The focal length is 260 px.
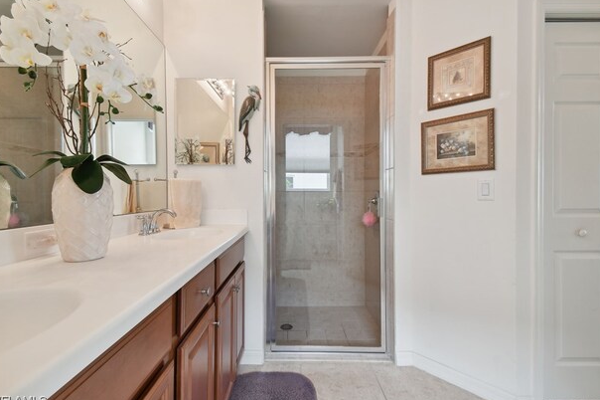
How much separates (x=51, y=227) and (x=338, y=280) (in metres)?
2.06

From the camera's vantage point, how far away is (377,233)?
208 centimetres

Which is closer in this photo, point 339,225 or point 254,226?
point 254,226

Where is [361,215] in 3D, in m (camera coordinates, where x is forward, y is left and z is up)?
(2.32, -0.54, -0.14)

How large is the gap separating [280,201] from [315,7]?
1510mm

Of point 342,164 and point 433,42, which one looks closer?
point 433,42

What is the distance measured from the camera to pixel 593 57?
1483mm

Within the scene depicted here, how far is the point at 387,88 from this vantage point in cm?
196

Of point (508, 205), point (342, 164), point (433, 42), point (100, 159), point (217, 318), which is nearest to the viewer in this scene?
point (100, 159)

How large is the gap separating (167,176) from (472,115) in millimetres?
2010

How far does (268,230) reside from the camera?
1.95 metres

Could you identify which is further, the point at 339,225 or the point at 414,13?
the point at 339,225

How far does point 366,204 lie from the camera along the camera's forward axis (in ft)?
7.41

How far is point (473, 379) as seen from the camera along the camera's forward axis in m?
1.56

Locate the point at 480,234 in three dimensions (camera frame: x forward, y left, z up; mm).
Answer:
(1543, -1054, -201)

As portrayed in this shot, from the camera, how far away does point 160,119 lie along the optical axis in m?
1.76

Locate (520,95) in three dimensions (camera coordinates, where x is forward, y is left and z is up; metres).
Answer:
(1.43, -1.19, 0.56)

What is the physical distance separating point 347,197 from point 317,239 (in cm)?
47

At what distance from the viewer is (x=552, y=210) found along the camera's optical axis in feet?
4.87

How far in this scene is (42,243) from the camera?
911mm

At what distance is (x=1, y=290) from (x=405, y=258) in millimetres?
1929

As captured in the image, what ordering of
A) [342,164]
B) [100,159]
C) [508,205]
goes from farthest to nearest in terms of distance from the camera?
[342,164] → [508,205] → [100,159]

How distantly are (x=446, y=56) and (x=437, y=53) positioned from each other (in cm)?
7
